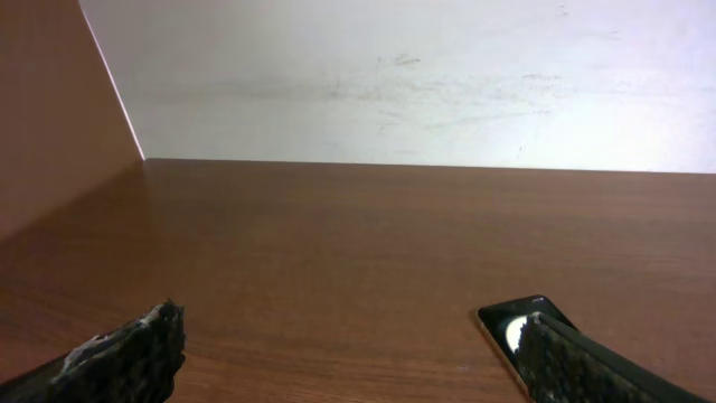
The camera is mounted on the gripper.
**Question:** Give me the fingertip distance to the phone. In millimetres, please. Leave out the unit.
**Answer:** 269

